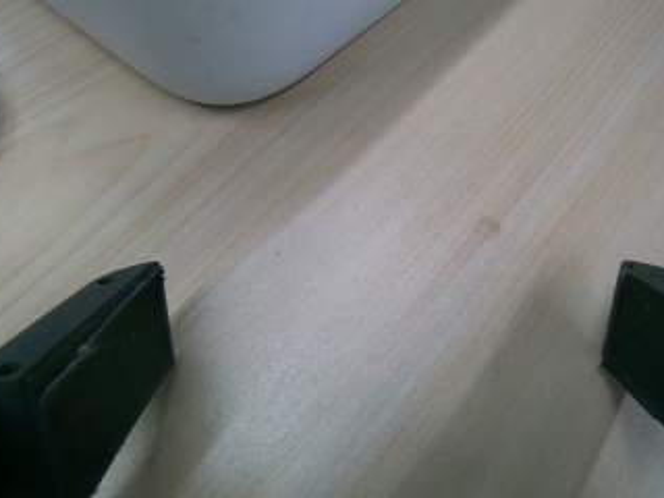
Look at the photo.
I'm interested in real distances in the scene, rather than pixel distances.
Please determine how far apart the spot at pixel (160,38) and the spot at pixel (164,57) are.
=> 7 millimeters.
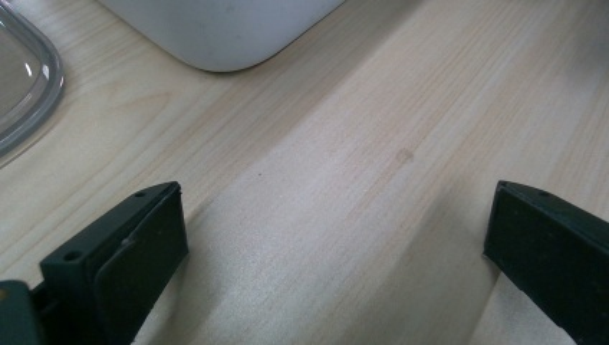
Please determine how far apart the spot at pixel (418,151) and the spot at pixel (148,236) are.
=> 90 millimeters.
